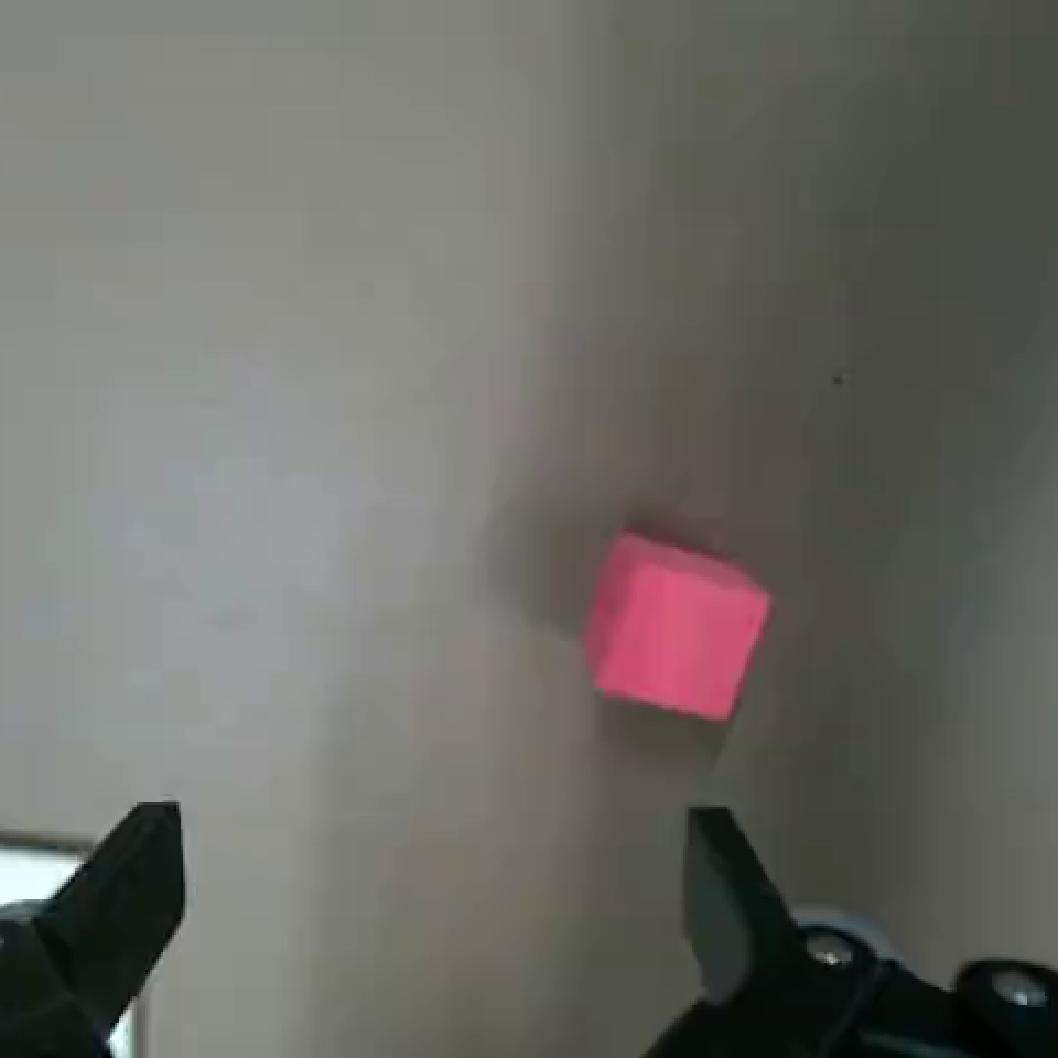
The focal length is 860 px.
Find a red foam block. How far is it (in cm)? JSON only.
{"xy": [675, 627], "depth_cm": 35.7}
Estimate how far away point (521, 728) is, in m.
0.44
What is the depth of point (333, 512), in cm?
41.1
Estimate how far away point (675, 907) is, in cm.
46.3
